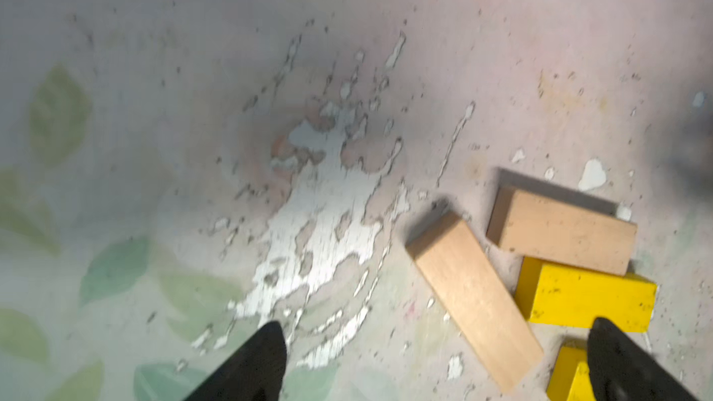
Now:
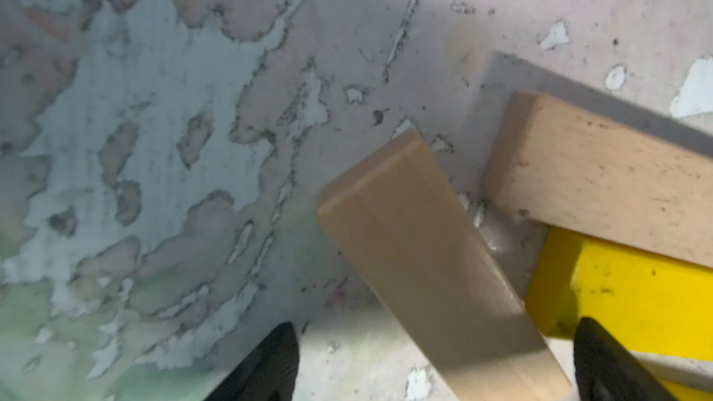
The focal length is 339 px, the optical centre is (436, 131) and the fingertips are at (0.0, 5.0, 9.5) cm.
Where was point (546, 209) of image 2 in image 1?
[523, 247]
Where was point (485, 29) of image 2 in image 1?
[485, 156]
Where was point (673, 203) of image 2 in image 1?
[584, 238]
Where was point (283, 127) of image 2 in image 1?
[387, 214]
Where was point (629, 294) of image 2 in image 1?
[568, 291]
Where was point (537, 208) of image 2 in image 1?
[519, 247]
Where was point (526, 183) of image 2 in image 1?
[512, 234]
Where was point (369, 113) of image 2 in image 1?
[429, 203]
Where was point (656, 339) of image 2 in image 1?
[586, 318]
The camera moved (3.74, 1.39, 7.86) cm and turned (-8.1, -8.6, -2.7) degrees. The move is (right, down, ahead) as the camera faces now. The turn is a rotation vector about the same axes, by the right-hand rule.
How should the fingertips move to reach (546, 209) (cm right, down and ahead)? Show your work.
Same point in image 1: (523, 247)
Lens distortion: small
With the camera's turn undone = (523, 247) rotated by (8.1, 8.6, 2.7) degrees = (571, 205)
Disparity in x = 571 − 546 = 25 px
Pixels from centre = 571 − 436 = 135 px
Depth = (focal length × move right − pixels from centre × move ahead) ÷ disparity = (339 × 3.74 − 135 × 7.86) ÷ 25 = (1267.86 − 1061.1) ÷ 25 = 206.76 ÷ 25 = 8.3 cm
Right of the camera = (x − centre x) × depth ÷ focal length = (546 − 436) × 8.3 ÷ 339 = 2.7 cm
Down from the camera = (y − centre y) × depth ÷ focal length = (209 − 131) × 8.3 ÷ 339 = 1.9 cm
From the fingertips = (right, down, depth) − fingertips = (2.7, 1.9, 8.3) − (0.0, 5.0, 9.5) = (2.7, -3.1, -1.2) cm
Would closing now pinch that exact spot? no
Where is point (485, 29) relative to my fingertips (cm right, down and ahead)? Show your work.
Same point in image 1: (485, 156)
Lens distortion: small, but non-square pixels can throw off triangulation
Estimated depth ≈ 8.7 cm
Right of the camera = (x − centre x) × depth ÷ focal length = (485 − 436) × 8.7 ÷ 339 = 1.3 cm
Down from the camera = (y − centre y) × depth ÷ focal length = (29 − 131) × 8.7 ÷ 339 = -2.6 cm
From the fingertips = (right, down, depth) − fingertips = (1.3, -2.6, 8.7) − (0.0, 5.0, 9.5) = (1.3, -7.6, -0.8) cm
Would closing now pinch that exact spot? no
